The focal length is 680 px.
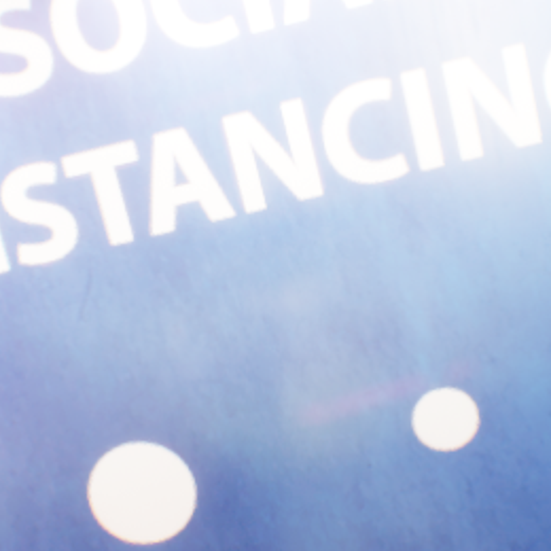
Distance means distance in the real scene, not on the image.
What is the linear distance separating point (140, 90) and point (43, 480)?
4.23 feet

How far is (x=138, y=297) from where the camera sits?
212 centimetres

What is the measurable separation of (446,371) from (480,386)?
0.38ft

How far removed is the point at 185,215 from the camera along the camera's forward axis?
206 cm

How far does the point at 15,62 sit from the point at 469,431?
1.79 meters

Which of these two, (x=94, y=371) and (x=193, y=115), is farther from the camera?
(x=94, y=371)

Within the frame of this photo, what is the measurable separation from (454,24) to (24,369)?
1.69 metres

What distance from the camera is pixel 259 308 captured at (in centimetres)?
212

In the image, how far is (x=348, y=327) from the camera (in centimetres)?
212

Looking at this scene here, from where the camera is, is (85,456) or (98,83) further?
(85,456)

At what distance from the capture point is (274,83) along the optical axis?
1.97 metres

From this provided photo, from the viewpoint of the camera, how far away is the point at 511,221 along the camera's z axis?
2.03 m

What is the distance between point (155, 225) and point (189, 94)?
41 centimetres

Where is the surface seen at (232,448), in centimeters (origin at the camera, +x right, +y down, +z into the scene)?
(-14, 54, 221)

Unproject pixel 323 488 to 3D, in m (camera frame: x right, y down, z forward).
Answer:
(0.15, 0.68, 2.23)

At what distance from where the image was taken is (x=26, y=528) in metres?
2.30

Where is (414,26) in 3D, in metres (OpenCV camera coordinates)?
(0.41, -0.73, 1.92)

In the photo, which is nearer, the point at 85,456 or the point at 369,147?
the point at 369,147

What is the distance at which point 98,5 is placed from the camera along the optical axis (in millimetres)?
1939

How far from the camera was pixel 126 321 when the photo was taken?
7.01ft

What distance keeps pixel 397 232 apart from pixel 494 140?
39 cm
